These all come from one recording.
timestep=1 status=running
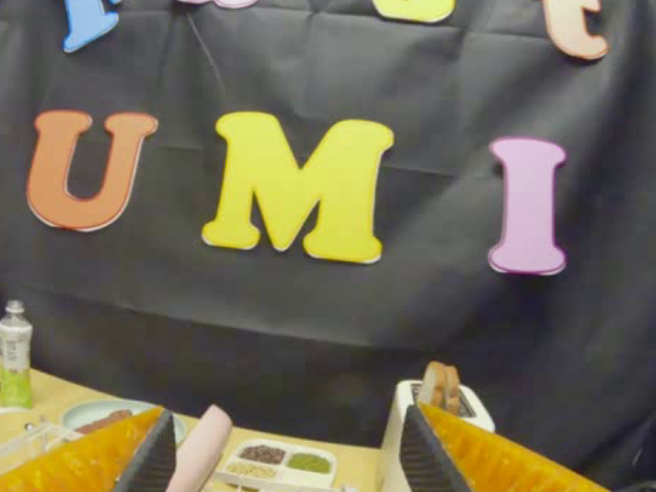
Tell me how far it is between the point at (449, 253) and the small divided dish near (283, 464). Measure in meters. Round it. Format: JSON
{"answer_m": 0.52}
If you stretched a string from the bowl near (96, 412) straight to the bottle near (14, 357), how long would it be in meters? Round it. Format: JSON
{"answer_m": 0.19}
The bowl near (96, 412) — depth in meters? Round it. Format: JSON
{"answer_m": 0.67}
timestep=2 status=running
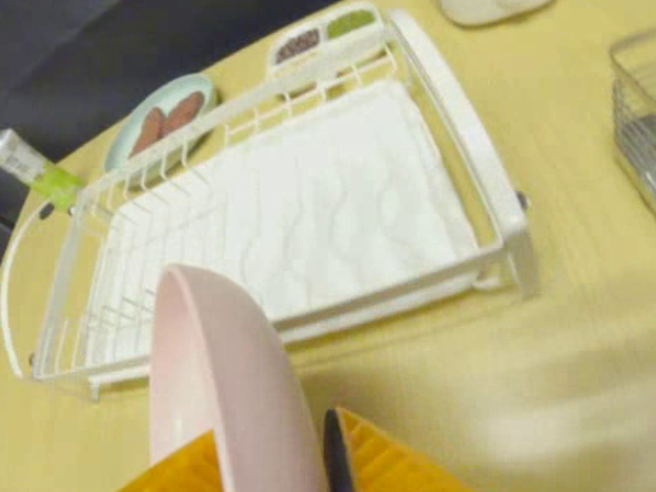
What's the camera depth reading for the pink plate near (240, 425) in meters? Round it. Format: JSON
{"answer_m": 0.09}
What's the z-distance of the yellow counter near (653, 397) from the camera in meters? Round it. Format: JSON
{"answer_m": 0.19}
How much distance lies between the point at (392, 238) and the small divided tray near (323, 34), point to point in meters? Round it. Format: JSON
{"answer_m": 0.41}
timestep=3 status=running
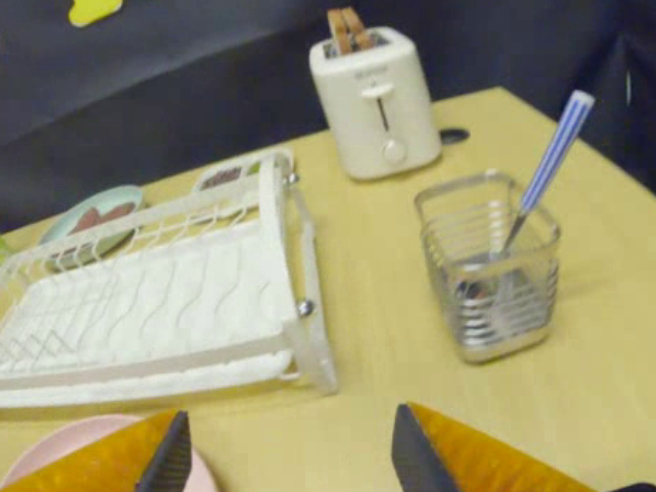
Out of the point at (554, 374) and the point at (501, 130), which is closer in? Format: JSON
{"answer": "point at (554, 374)"}
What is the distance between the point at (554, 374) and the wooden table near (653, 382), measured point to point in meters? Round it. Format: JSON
{"answer_m": 0.07}
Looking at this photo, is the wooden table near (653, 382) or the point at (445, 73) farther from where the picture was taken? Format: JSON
{"answer": "point at (445, 73)"}
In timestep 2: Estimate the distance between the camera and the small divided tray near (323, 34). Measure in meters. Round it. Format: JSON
{"answer_m": 0.56}
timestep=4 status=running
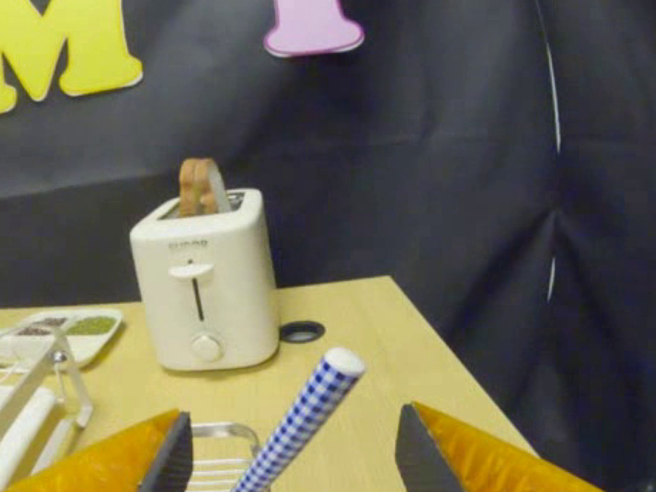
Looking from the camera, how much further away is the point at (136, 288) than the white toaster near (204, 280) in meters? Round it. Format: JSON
{"answer_m": 0.32}
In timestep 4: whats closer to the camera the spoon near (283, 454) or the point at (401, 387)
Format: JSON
{"answer": "spoon near (283, 454)"}
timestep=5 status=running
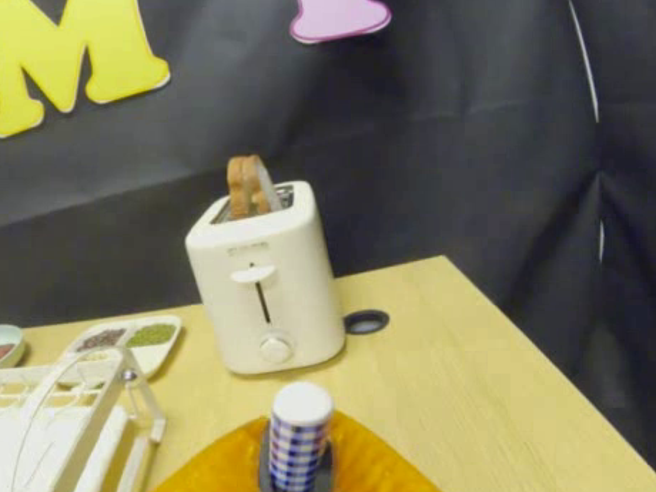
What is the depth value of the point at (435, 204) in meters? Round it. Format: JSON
{"answer_m": 0.74}
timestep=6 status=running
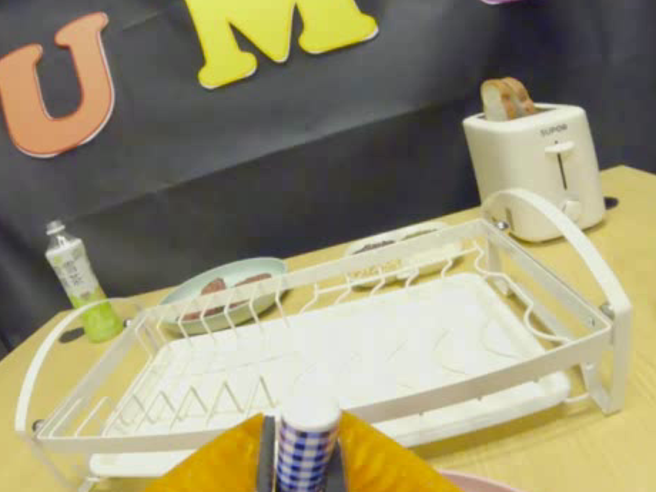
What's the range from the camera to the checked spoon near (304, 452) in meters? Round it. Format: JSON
{"answer_m": 0.10}
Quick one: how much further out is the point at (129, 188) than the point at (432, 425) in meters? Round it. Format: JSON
{"answer_m": 0.55}
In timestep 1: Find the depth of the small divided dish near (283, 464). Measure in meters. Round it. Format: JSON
{"answer_m": 0.62}
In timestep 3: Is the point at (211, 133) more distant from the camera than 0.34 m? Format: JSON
{"answer": true}
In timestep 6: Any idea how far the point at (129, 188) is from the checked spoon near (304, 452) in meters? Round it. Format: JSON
{"answer_m": 0.83}
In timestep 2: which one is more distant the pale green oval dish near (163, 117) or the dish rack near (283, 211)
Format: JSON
{"answer": "pale green oval dish"}
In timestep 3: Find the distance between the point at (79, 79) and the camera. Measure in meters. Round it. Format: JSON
{"answer_m": 0.72}
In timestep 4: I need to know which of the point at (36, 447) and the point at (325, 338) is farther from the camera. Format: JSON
{"answer": "point at (325, 338)"}
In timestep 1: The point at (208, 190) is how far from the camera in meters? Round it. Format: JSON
{"answer_m": 0.87}
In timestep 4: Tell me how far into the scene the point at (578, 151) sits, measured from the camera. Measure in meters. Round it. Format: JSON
{"answer_m": 0.69}
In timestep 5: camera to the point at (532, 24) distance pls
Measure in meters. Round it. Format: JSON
{"answer_m": 0.64}
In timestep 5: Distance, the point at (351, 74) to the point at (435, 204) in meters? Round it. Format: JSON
{"answer_m": 0.27}
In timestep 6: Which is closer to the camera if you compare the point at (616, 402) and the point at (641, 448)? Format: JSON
{"answer": "point at (641, 448)"}
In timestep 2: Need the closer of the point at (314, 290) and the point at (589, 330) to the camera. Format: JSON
{"answer": "point at (589, 330)"}
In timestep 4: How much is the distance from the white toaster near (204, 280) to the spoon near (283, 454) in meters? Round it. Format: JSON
{"answer_m": 0.27}
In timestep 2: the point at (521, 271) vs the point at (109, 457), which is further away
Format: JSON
{"answer": "point at (109, 457)"}
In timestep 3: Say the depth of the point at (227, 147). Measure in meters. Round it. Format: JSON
{"answer_m": 0.83}
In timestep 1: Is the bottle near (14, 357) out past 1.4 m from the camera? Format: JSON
{"answer": false}
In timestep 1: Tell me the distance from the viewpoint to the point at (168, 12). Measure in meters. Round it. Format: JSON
{"answer_m": 0.87}
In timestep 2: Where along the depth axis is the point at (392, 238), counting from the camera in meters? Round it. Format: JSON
{"answer_m": 0.32}
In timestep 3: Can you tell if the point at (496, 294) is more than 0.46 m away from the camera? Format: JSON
{"answer": false}
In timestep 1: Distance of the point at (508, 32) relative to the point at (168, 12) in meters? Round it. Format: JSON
{"answer_m": 0.77}
